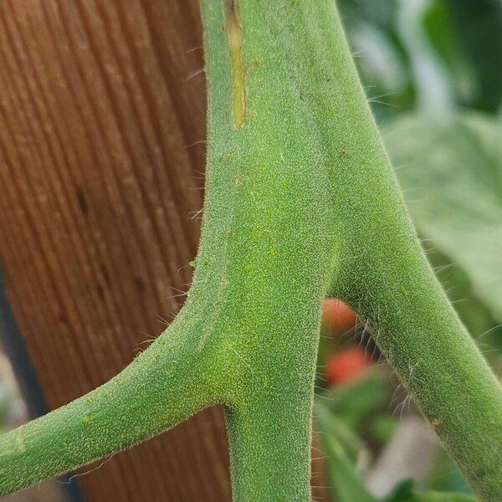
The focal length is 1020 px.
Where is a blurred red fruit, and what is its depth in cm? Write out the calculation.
Position in the image: (346, 365)
Opposite edges: (326, 376), (365, 354)
Apparent span = sqrt((365 - 326)^2 + (376 - 354)^2) = 45 px
Physical span ≈ 3.2 cm
Depth = focal length * physical span / apparent span = 1020 * 3.2 / 45 = 72.5 cm
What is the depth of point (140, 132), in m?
0.408
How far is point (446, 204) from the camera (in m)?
0.546
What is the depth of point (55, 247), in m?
0.414
